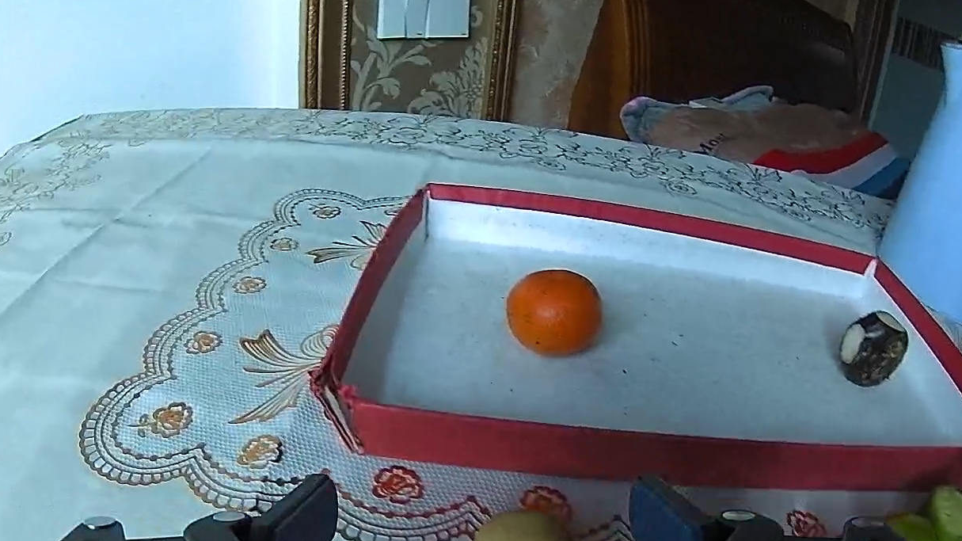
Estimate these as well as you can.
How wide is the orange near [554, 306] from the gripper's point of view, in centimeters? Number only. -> 4.2
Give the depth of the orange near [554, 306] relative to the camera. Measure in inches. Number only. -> 10.2
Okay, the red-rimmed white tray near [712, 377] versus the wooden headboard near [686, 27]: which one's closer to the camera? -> red-rimmed white tray
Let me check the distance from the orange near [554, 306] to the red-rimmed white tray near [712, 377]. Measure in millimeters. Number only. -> 90
